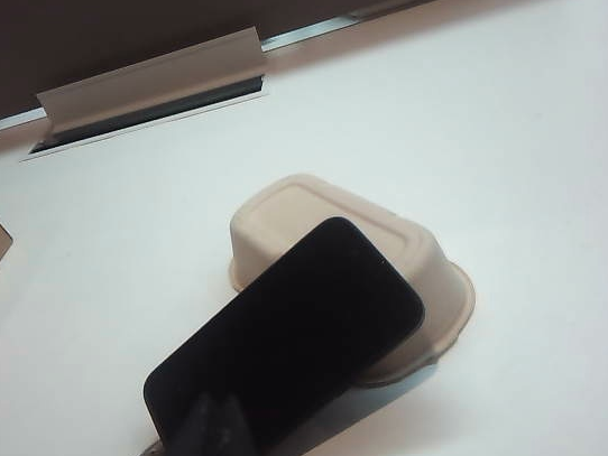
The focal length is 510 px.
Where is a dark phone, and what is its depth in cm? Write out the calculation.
Pixel: (332, 307)
Edges: (232, 301), (322, 405)
Apparent size = √((322 − 232)² + (405 − 301)²) = 138 px
True size ≈ 7.9 cm
Distance = focal length × true size ÷ apparent size = 510 × 7.9 ÷ 138 = 29.2 cm
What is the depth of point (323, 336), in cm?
27.3
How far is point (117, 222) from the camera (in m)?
0.538
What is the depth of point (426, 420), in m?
0.274
